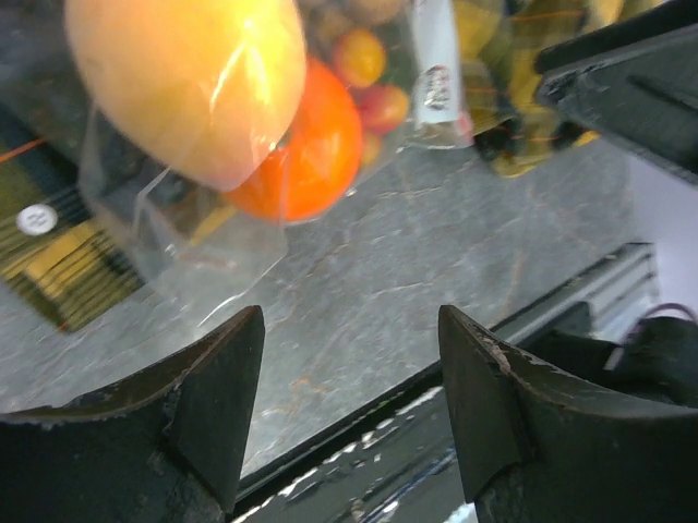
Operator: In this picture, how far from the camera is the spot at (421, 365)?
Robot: 33.9 cm
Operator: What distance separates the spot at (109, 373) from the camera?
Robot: 20.8 cm
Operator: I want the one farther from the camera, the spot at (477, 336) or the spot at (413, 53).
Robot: the spot at (413, 53)
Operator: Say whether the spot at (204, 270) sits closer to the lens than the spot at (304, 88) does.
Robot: no
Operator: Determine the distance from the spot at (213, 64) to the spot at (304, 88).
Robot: 5.3 cm
